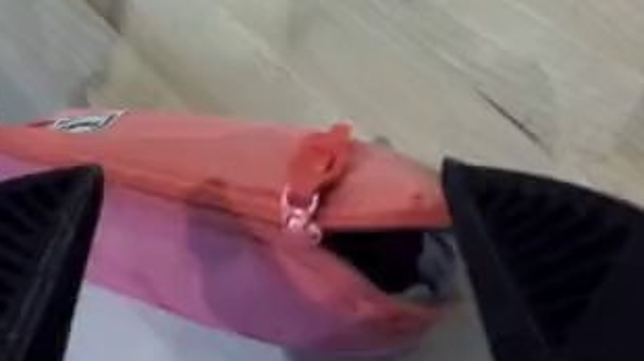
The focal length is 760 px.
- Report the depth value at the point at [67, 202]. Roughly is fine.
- approx. 0.16 metres
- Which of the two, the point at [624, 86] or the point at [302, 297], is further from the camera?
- the point at [624, 86]
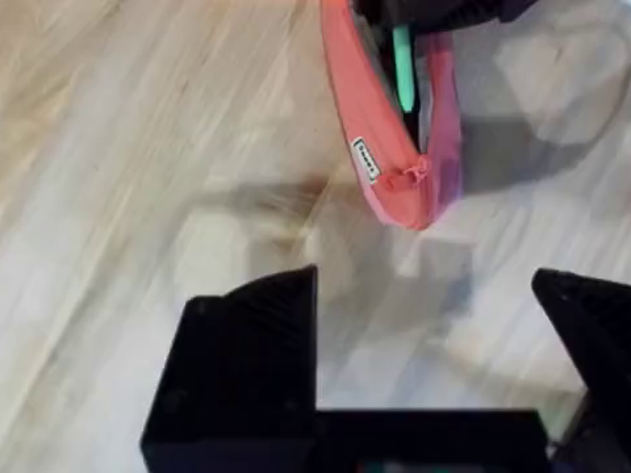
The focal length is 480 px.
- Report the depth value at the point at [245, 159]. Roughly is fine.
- approx. 0.41 metres
